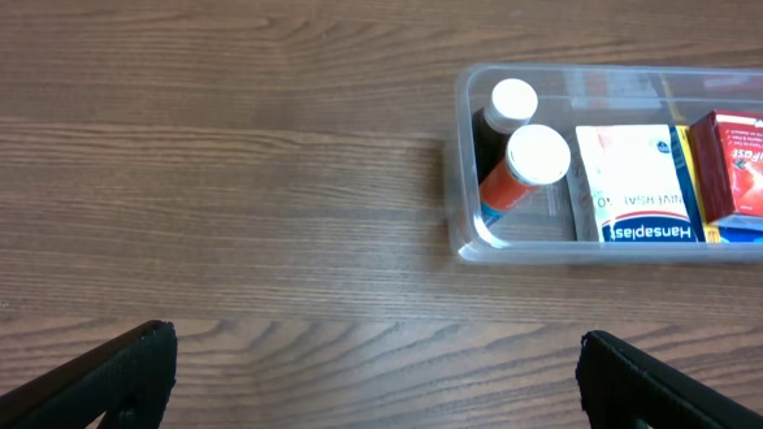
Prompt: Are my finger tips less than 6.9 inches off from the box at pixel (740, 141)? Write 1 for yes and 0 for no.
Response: 0

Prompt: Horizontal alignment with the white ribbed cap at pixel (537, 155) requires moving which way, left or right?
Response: right

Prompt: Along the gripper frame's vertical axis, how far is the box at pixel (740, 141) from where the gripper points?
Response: 0.031 metres down

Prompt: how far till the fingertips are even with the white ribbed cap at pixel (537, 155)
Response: 0.140 metres

